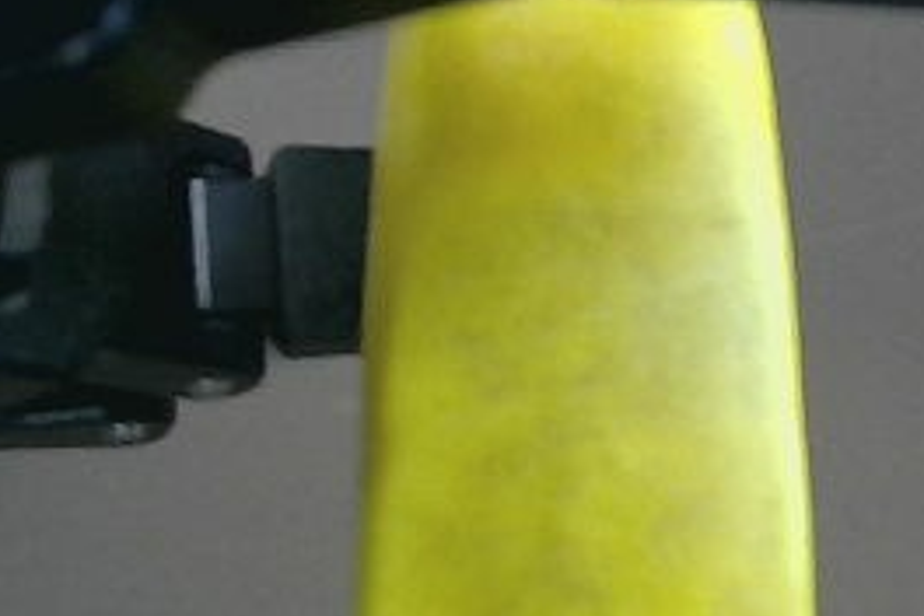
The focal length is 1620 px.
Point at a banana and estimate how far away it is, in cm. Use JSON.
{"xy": [582, 547], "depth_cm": 12.3}
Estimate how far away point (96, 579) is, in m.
0.47
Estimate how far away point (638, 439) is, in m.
0.12
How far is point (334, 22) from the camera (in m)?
0.10
